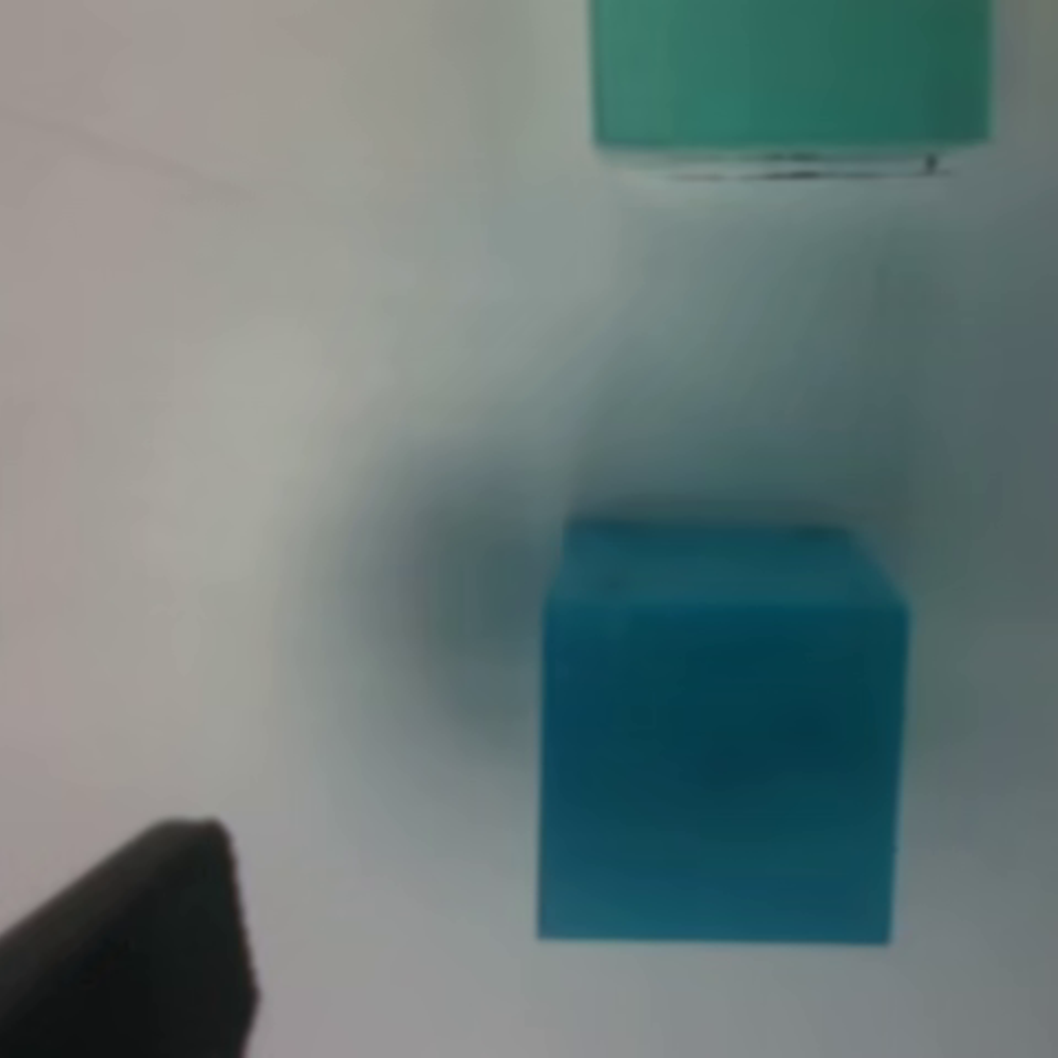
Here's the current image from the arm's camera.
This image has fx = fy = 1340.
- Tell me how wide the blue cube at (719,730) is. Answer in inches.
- About 1.5 in, judging by the image.
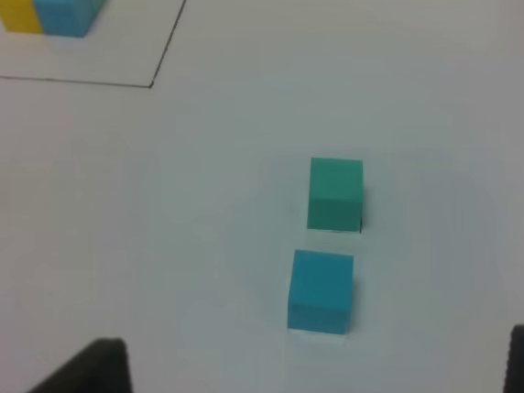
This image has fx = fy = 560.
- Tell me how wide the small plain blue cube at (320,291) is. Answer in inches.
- About 1.6 in, judging by the image.
